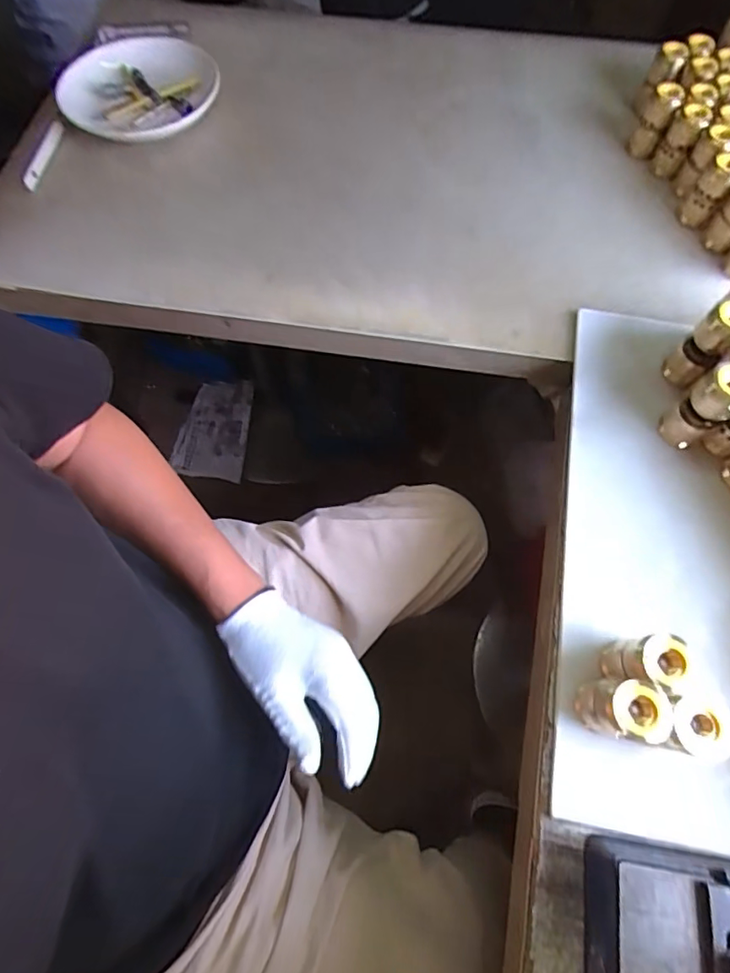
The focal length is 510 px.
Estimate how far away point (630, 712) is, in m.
0.37
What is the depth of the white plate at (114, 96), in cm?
65.2
